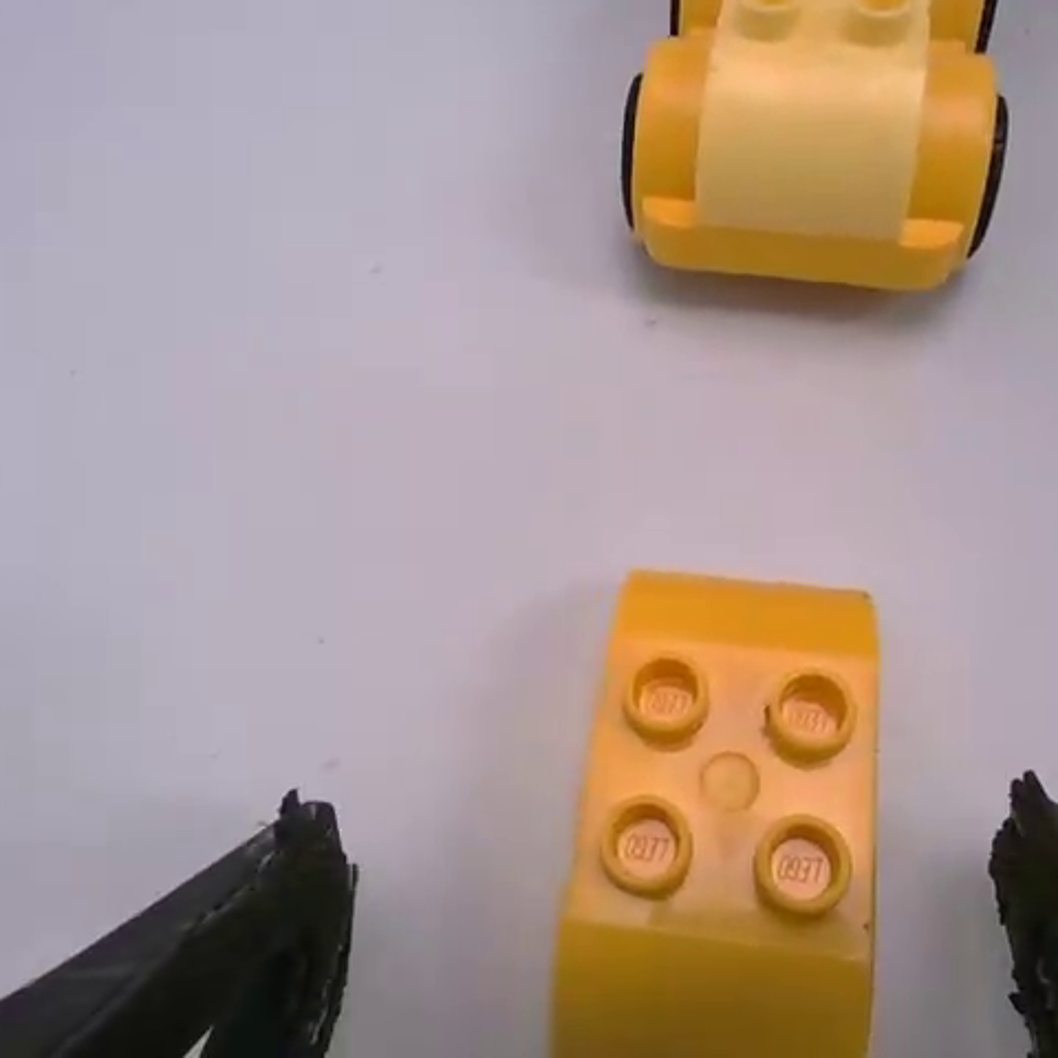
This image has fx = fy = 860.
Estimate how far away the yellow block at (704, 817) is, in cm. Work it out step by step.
Real size: about 3.0 cm
Edges: (580, 814), (873, 823)
Apparent size = sqrt((873 - 580)^2 + (823 - 814)^2) = 293 px
Distance from the camera = focal length * real size / apparent size = 860 * 3.0 / 293 = 8.8 cm
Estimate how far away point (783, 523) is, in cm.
13.2
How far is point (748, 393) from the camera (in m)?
0.14
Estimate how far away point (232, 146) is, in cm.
18.2
